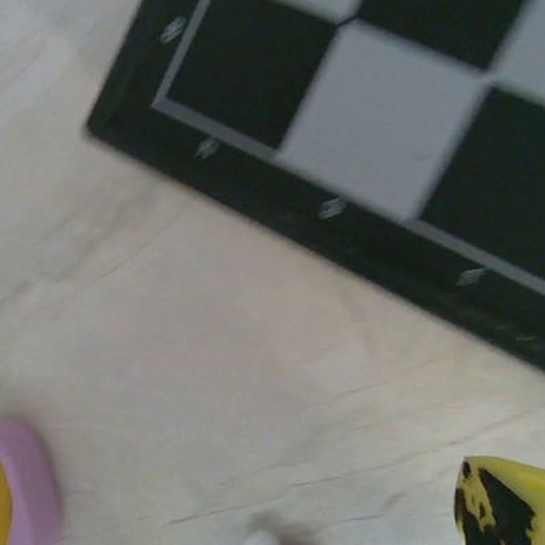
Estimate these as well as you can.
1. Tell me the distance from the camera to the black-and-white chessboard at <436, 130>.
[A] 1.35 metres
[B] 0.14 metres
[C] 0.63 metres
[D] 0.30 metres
B
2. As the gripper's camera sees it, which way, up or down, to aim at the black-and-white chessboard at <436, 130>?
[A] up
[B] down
A
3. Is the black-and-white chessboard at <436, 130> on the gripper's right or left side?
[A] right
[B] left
A
